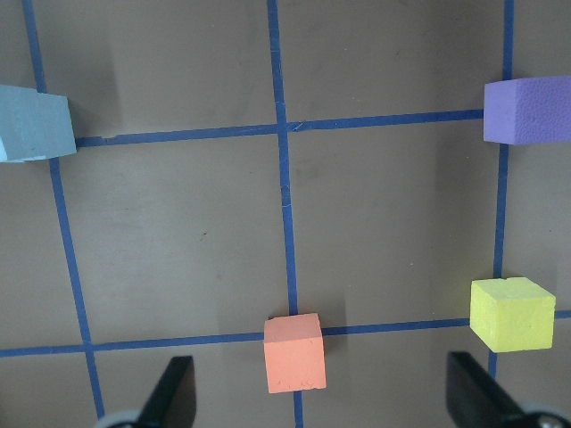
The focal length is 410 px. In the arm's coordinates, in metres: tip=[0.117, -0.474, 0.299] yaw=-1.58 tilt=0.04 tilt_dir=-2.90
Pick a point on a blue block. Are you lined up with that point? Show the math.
Blue block: at (31, 125)
Where the gripper would land: (295, 224)
Error right in the picture ~ -0.235 m
Error up in the picture ~ 0.108 m
Picture right, in the arm's axes = (cos(yaw), sin(yaw)) = (cos(-1.58), sin(-1.58)) = (-0.009, -1.000)
Picture up, in the arm's axes = (-sin(yaw), cos(yaw)) = (1.000, -0.009)
Move = error right * picture right + error up * picture up = -0.235 * (-0.009, -1.000) + 0.108 * (1.000, -0.009) = (0.110, 0.234) m
Goal = tip + move = (0.117, -0.474) + (0.110, 0.234) = (0.227, -0.240) m
Length of the move = sqrt(0.110**2 + 0.234**2) = 0.259 m
Lined up (within 0.02 m)? 0.259 >= 0.02, so no
